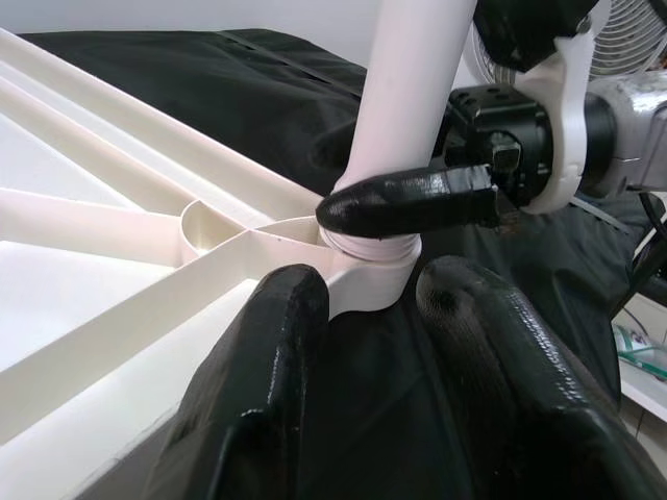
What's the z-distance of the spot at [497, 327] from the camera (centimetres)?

6.7 centimetres.

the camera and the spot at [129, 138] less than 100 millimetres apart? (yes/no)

No.

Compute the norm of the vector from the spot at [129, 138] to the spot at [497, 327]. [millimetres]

265 millimetres.

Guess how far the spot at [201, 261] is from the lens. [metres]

0.176 metres.

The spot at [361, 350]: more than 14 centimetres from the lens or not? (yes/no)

Yes.

